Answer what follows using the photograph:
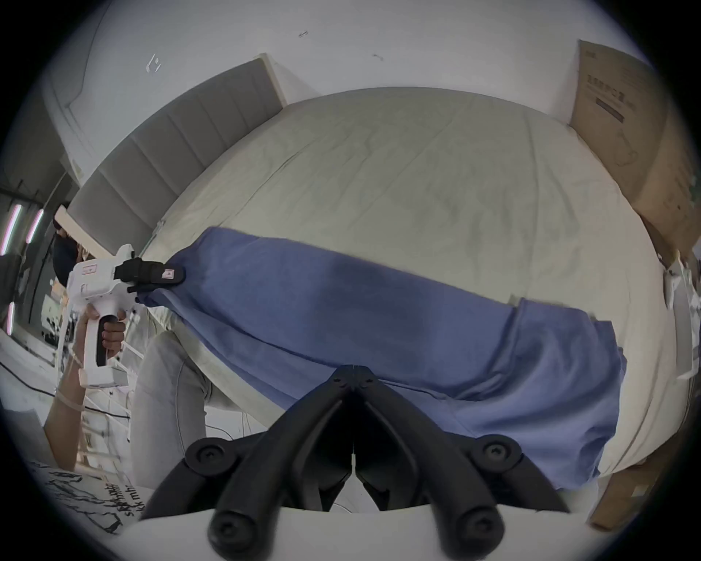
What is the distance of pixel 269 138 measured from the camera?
0.562 m

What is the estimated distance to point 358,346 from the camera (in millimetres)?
191

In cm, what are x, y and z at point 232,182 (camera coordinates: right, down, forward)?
(-30.8, -25.8, 45.0)

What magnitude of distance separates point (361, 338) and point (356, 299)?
4.2 cm

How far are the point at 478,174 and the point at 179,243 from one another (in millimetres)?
639

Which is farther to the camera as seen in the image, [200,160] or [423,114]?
[200,160]

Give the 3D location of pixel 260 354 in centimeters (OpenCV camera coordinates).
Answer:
(-9.8, 7.9, 20.4)

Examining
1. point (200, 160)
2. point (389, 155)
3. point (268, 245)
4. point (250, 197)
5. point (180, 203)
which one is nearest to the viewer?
point (268, 245)

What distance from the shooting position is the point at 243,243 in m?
0.301

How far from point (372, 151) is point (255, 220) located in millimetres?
261

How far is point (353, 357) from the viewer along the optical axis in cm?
18.6

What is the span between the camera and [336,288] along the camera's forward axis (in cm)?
22.7

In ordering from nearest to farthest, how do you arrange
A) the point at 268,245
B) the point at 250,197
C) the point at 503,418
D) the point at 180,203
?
the point at 503,418 → the point at 268,245 → the point at 250,197 → the point at 180,203

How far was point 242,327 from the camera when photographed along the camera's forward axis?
22.8 centimetres

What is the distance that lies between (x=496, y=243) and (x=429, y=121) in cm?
40.4

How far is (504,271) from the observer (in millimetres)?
195

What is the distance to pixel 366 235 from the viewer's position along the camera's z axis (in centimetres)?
25.9

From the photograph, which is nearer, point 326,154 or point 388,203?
point 388,203

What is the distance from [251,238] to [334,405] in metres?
0.302

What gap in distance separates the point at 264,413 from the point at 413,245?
25.6 cm

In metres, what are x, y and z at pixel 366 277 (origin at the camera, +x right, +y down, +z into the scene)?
(0.018, -0.004, 0.228)

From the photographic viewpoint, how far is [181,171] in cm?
54.6

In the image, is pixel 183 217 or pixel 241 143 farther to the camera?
pixel 241 143
